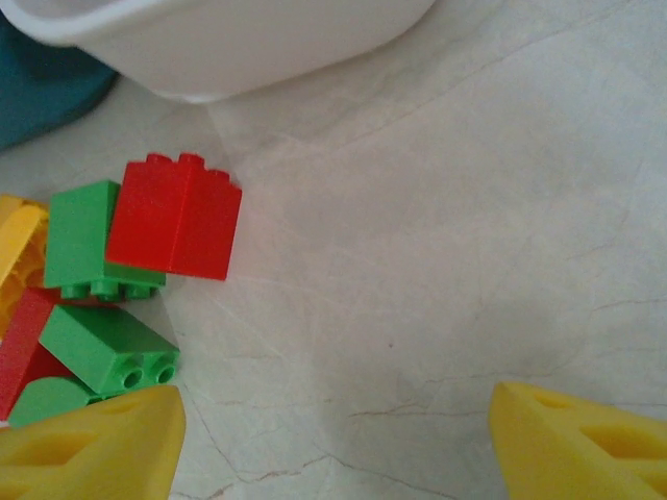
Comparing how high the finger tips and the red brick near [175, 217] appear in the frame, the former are lower.
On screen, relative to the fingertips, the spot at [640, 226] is higher.
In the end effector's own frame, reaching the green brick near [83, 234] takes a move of 94 mm to the left, 10 mm up and 72 mm forward.
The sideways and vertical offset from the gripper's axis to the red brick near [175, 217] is 54 mm to the left and 22 mm up.
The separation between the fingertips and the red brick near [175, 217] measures 84 mm.
